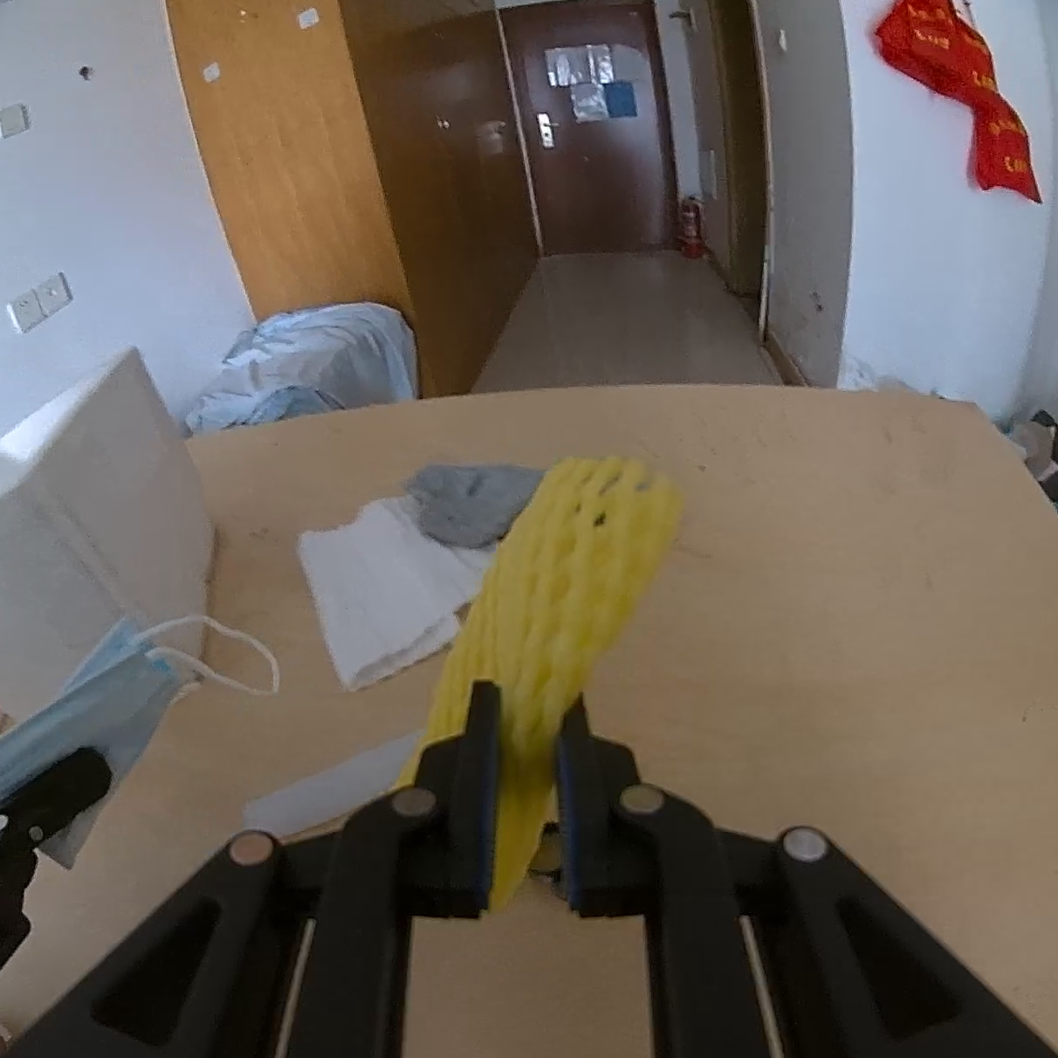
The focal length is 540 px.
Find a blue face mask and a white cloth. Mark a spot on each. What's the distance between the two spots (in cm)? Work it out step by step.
Blue face mask: at (113, 704), depth ≈ 13.2 cm
White cloth: at (390, 590), depth ≈ 28.5 cm
Gap across the image ≈ 6.9 cm
Depth gap = 28.5 − 13.2 = 15.3 cm
Total distance = √(gap across the image² + depth gap²) = √(6.9² + 15.3²) = 16.8 cm
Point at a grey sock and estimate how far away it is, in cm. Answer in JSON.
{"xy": [472, 507], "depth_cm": 31.9}
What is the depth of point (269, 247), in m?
1.333
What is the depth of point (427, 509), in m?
0.325
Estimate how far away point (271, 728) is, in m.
0.239
